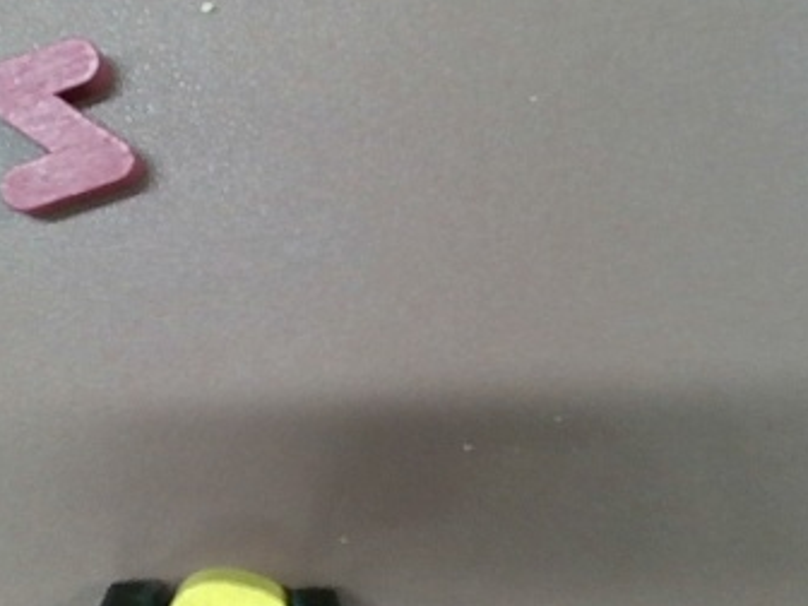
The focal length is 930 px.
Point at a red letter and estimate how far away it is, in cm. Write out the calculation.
Location: (61, 128)
Opposite edges: (27, 53), (78, 200)
Size in the image = √((78 − 27)² + (200 − 53)²) = 156 px
Real size ≈ 2.6 cm
Depth = focal length × real size / size in the image = 930 × 2.6 / 156 = 15.5 cm
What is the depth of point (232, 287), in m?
0.158
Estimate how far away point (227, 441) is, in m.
0.158
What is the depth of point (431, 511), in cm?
15.7
